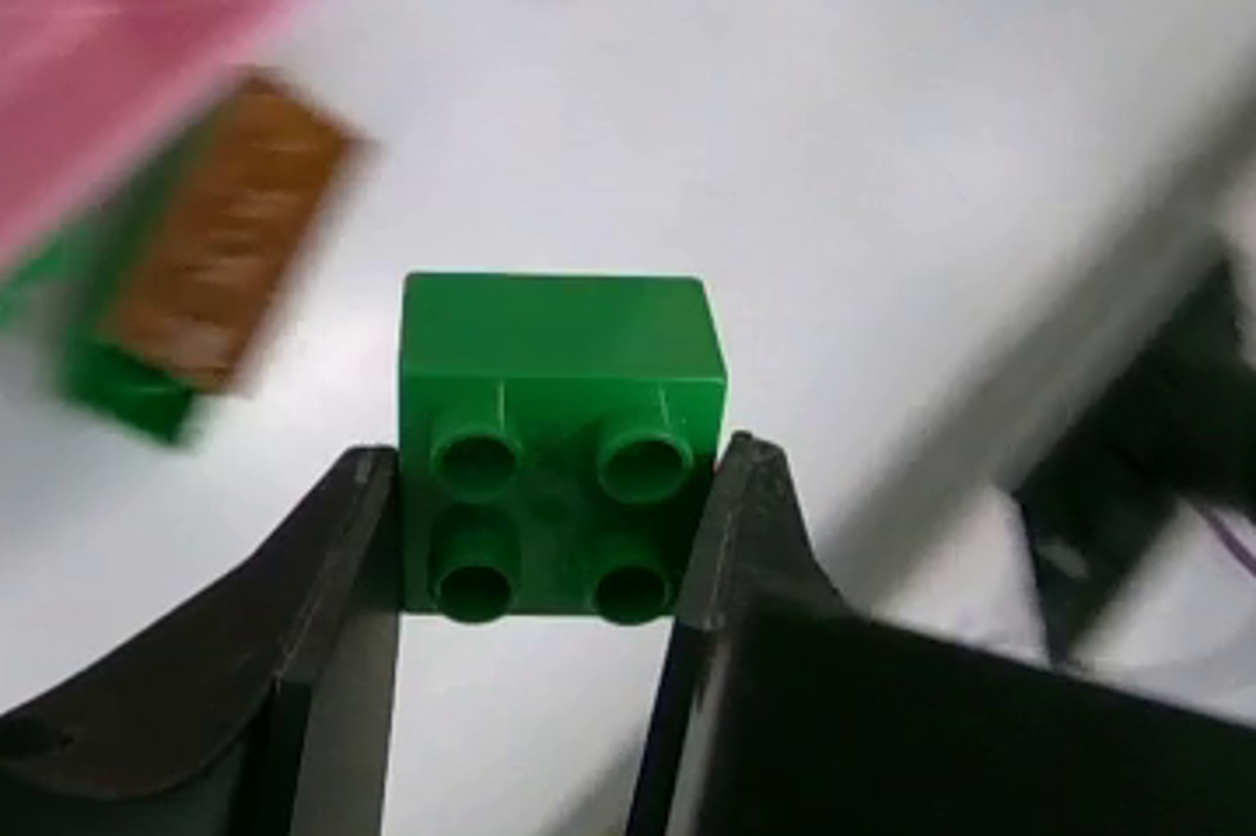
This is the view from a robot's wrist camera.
Q: would the small green brick seen at (558, 393) be more than 3 inches across
True or false?
A: false
